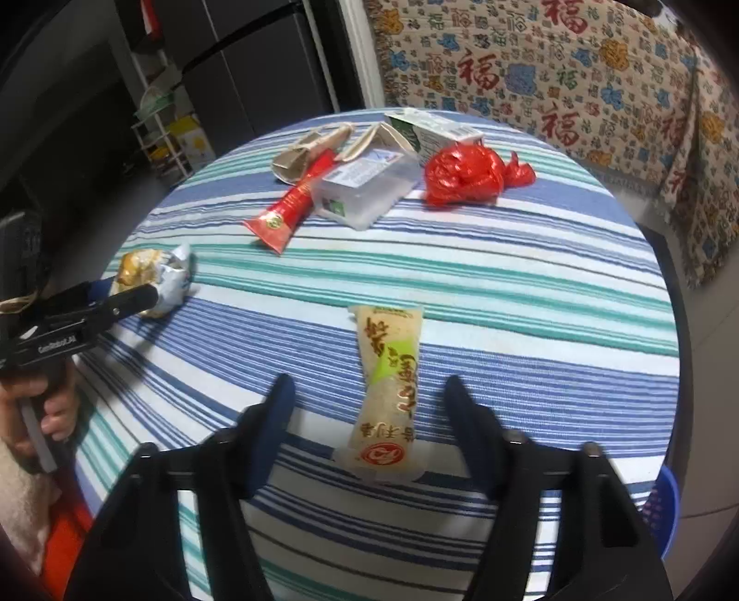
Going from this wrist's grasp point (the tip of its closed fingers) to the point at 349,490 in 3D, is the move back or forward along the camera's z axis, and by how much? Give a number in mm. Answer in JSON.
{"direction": "back", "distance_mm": 25}

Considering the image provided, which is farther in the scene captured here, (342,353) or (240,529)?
(342,353)

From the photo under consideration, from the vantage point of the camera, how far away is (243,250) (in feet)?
0.71

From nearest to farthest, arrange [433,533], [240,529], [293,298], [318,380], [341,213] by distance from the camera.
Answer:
[240,529] → [433,533] → [318,380] → [293,298] → [341,213]

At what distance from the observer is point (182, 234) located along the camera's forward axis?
0.26 m

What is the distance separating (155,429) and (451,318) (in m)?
0.20

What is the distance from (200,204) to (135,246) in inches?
4.62

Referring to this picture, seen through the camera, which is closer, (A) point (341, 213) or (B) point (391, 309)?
(B) point (391, 309)

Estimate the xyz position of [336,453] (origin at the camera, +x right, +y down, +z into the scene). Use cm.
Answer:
(-1.4, 6.8, 11.5)

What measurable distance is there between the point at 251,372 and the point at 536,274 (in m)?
0.18

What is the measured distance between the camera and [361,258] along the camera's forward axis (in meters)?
0.18

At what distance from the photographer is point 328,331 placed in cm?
15.5

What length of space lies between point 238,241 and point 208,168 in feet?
0.89

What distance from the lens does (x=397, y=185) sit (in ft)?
0.69

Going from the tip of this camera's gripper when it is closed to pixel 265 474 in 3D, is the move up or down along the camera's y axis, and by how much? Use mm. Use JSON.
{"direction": "down", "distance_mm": 18}

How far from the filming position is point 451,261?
168 mm

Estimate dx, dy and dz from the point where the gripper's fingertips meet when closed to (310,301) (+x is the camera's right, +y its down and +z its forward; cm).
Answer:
(-3.6, -3.8, 4.1)

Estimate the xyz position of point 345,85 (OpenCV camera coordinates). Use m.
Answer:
(-0.067, -0.641, 0.643)

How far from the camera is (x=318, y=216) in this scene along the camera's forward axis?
0.728 ft

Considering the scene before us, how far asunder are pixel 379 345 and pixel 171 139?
1.76 metres

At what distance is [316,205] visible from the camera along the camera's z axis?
0.706ft

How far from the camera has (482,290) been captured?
15.2 centimetres

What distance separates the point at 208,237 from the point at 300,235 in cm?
11.0

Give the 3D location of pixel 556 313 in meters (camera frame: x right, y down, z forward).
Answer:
(0.107, 0.005, 0.134)

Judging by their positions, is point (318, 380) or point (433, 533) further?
point (318, 380)

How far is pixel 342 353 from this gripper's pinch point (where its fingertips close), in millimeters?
24

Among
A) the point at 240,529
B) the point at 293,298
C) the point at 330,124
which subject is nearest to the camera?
the point at 240,529
